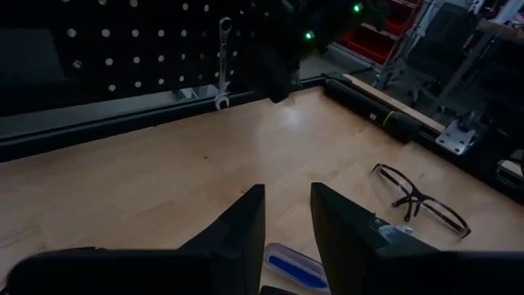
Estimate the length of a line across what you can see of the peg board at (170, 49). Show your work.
Physical size ≈ 25.2 cm
Edge pixels: (56, 49), (242, 49)
Size in the image = 242 - 56 = 186 px
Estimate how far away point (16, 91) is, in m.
0.256
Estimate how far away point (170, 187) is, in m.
0.299
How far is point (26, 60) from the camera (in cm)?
24.8
